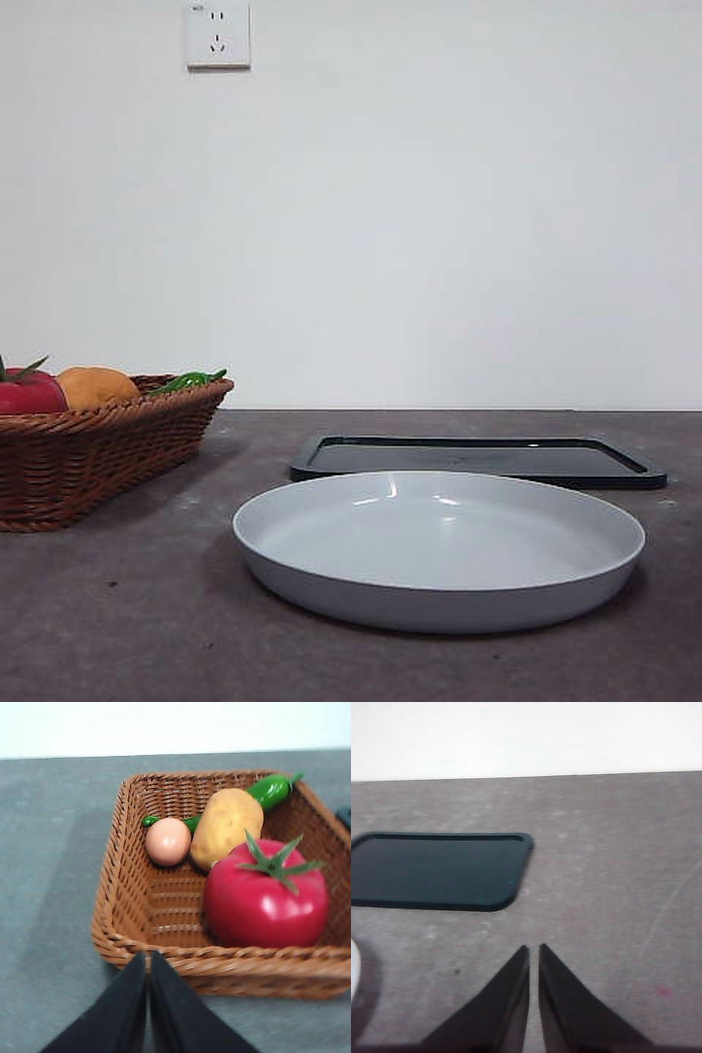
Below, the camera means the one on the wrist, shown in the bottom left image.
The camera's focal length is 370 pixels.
Let me know if the green pepper at (268, 790) or the orange-brown rounded fruit at (226, 826) is nearer to the fingertips. The orange-brown rounded fruit.
Gripper pointing at the small pale pink fruit at (167, 841) with under 1cm of offset from its axis? (Y/N) N.
If the hand keeps moving straight where it points, how far until the fingertips are level with the small pale pink fruit at (167, 841)? (in cm) Approx. 22.1cm.
